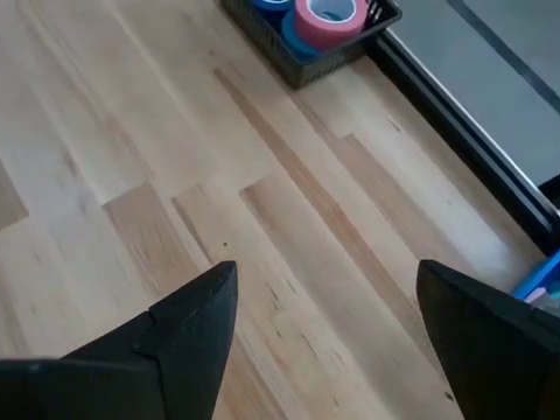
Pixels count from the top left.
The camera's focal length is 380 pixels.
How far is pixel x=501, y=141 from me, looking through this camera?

141.4 centimeters

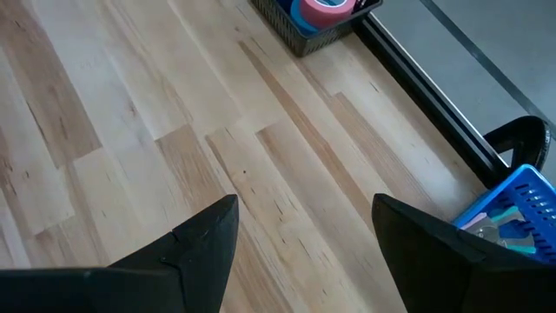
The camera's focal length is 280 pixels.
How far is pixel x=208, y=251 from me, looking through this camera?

7.3 centimeters

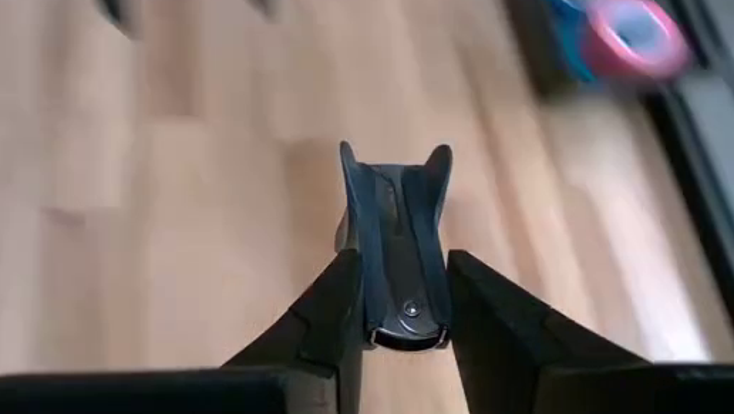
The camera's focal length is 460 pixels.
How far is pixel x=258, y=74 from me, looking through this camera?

29.3 centimeters

